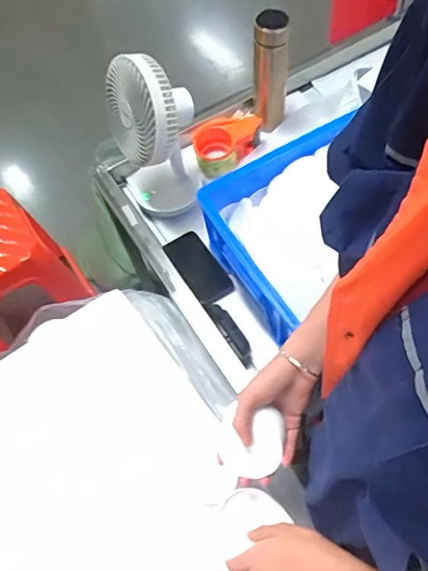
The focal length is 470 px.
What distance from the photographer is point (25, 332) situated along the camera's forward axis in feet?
2.703

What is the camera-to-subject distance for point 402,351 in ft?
0.836

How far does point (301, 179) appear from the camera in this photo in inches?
32.10

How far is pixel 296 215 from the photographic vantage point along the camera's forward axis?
2.611 feet

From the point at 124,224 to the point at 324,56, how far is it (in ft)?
1.918

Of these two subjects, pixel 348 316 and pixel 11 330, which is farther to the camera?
pixel 11 330

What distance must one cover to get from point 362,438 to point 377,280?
0.338 ft

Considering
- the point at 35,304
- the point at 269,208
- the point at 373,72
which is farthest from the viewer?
the point at 35,304

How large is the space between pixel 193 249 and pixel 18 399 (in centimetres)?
58.7

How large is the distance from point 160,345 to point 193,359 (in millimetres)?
61

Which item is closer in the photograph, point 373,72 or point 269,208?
point 269,208

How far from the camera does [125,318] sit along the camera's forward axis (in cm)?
74.2

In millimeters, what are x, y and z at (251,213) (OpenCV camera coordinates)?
(65, -122, 818)

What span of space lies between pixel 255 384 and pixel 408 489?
11.91 inches

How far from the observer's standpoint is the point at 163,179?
94.5 centimetres

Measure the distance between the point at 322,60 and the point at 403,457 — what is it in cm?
102.7

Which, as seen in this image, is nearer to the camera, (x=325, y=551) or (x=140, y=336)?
(x=325, y=551)

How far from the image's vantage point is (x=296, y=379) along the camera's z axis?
1.650 feet

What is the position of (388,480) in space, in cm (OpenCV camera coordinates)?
(8.4, 9.3, 21.7)

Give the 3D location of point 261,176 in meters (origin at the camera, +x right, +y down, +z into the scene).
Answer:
(0.080, -0.181, 0.807)

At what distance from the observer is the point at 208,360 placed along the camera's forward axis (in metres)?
0.786

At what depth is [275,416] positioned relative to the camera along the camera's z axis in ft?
1.717

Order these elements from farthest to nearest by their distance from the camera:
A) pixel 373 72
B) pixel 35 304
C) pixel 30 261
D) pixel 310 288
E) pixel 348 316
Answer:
pixel 35 304 → pixel 30 261 → pixel 373 72 → pixel 310 288 → pixel 348 316
